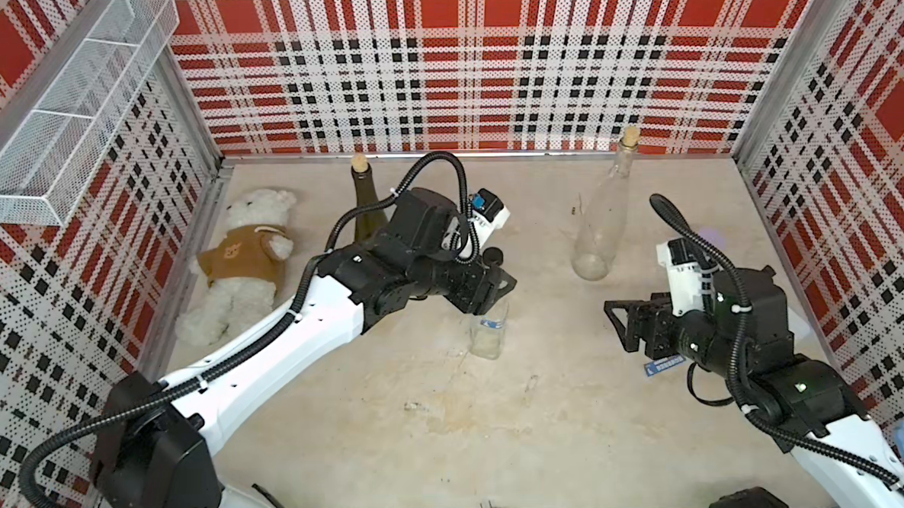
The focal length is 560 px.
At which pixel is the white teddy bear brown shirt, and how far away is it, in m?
(242, 273), 0.972 m
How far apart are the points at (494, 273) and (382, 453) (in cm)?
36.1
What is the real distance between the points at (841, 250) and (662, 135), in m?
0.426
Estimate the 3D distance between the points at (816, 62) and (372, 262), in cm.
93.3
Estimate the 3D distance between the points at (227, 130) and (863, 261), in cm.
123.8
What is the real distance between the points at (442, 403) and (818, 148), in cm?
81.7
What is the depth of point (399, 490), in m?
0.811
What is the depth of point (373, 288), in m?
0.551
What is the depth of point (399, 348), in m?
0.951
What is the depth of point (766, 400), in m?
0.526
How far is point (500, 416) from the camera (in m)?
0.872
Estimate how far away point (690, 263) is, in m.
0.656
